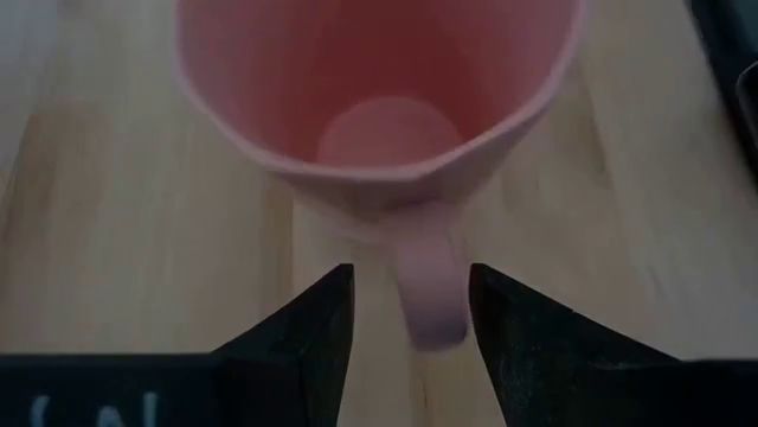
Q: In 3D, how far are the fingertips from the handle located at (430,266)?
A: 29 mm
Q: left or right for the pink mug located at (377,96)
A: left
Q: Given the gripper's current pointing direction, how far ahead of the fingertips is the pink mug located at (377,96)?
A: 81 mm
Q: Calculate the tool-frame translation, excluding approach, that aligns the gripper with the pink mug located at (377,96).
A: 13 mm left, then 48 mm up
